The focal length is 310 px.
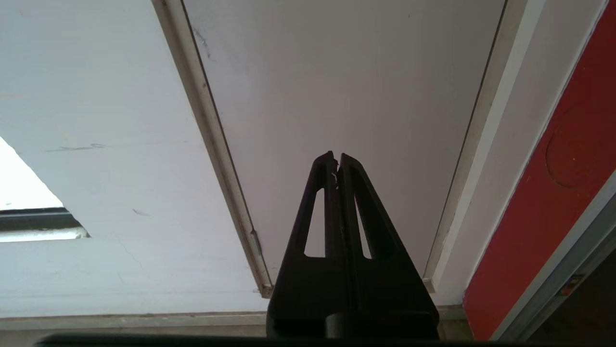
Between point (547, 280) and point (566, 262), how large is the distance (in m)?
0.062

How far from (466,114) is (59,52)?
736 millimetres

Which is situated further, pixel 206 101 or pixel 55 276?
pixel 55 276

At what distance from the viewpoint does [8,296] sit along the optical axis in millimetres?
1083

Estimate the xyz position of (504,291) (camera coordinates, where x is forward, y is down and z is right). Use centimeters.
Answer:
(75.2, 28.9, 48.0)

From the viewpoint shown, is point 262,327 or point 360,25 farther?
point 262,327

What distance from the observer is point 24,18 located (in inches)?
18.80

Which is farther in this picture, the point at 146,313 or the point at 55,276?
the point at 146,313

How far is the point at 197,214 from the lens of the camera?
0.771m

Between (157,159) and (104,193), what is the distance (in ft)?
0.622

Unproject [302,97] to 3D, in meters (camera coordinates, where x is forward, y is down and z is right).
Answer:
(0.592, -0.145, -0.012)

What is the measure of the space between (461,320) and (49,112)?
132.2 centimetres

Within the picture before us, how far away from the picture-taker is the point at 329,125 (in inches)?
24.88

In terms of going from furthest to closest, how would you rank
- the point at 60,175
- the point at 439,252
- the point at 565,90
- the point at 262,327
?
the point at 262,327 > the point at 439,252 > the point at 60,175 > the point at 565,90

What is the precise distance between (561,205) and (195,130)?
0.693 meters

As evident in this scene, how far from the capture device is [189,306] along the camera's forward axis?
43.42 inches

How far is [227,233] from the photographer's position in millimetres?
820

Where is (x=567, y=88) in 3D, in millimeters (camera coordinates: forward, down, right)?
(527, -146, 443)

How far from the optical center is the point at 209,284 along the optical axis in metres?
0.997

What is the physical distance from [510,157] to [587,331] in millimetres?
529

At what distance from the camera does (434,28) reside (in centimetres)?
50.9

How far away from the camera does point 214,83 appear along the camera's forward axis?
1.889 feet

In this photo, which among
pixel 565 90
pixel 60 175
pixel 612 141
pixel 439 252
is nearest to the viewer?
pixel 612 141
